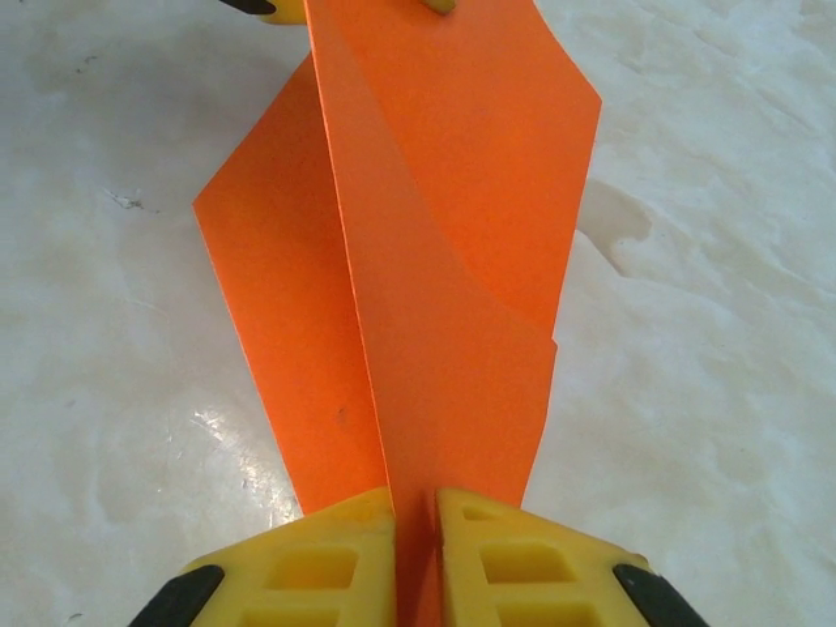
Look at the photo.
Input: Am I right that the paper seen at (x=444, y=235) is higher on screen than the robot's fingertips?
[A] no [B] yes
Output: B
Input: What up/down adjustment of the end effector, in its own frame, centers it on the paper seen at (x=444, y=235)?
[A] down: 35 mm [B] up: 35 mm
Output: B
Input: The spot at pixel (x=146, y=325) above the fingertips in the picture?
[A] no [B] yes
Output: B
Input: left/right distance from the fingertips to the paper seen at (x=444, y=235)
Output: right: 6 mm
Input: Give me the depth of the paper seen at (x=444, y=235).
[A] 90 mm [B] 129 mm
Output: B
